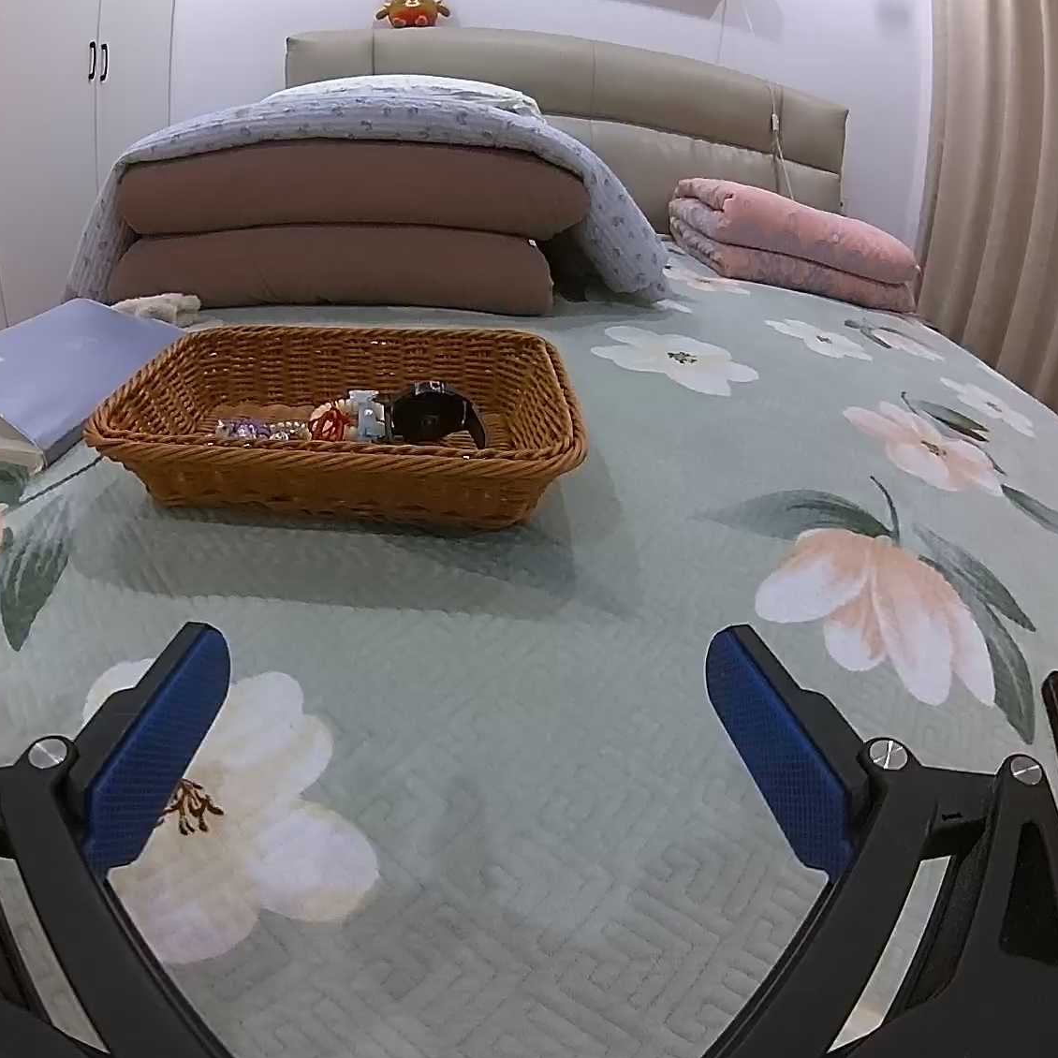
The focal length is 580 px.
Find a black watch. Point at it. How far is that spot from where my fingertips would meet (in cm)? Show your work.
Where the fingertips would meet: pixel (470, 623), depth ~ 12.9 cm
Black watch: pixel (434, 417), depth ~ 35.8 cm
Forward = object depth - fingertip depth = 35.8 - 12.9 = 22.9 cm
Right of the fingertips ~ -2.0 cm
Down from the fingertips ~ -6.6 cm
Total distance = sqrt(forward**2 + right**2 + down**2) = sqrt(22.9**2 + (-2.0)**2 + (-6.6)**2) = 23.9 cm
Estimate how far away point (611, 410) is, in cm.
48.5
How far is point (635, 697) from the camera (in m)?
0.230
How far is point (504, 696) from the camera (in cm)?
23.1
